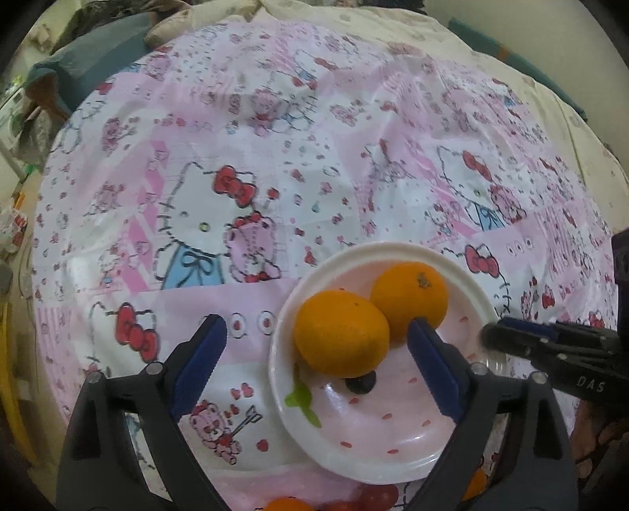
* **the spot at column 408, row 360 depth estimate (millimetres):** 177
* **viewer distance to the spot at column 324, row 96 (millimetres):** 297
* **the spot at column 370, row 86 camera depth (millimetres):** 303
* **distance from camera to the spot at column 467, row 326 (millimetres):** 186
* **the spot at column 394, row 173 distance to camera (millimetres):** 253
